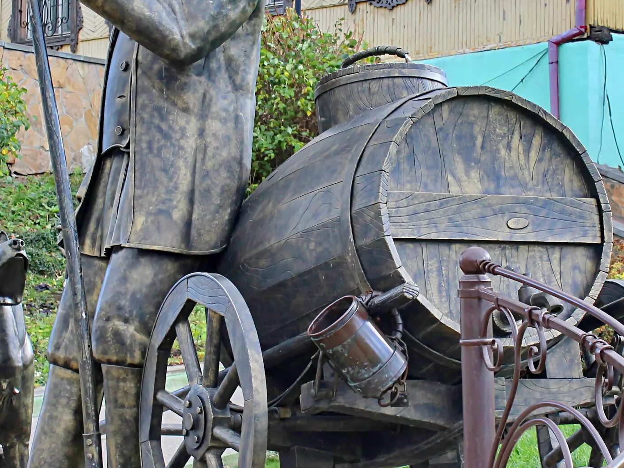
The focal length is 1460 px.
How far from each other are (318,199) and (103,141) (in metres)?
0.89

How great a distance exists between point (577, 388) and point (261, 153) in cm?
1076

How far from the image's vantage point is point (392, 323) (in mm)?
4342

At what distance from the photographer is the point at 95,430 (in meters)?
4.85

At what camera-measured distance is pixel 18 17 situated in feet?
72.9

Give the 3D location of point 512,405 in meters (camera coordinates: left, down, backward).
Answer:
(-0.59, 0.50, -4.33)

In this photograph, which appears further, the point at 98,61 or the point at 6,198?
the point at 98,61

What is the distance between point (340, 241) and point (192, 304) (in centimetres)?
58

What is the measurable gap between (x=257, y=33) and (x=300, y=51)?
1033 centimetres

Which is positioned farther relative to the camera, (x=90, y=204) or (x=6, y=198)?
(x=6, y=198)

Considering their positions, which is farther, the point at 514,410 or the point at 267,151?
the point at 267,151

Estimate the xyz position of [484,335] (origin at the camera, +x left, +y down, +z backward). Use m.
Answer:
(-0.49, 0.29, -4.18)

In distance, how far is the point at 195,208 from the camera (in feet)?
15.7

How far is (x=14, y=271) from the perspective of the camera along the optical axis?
5.25 meters

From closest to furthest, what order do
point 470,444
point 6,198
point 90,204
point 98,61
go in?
point 470,444 < point 90,204 < point 6,198 < point 98,61

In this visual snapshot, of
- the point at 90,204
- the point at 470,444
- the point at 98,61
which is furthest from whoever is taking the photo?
the point at 98,61

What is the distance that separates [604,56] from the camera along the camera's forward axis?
17.2 meters

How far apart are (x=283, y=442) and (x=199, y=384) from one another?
436mm

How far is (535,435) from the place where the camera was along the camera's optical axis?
7.41 metres

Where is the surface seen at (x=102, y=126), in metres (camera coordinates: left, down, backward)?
(0.72, -0.37, -5.00)

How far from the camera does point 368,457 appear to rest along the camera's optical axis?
506cm

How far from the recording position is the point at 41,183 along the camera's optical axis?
15.6m

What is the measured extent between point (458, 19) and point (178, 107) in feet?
46.0
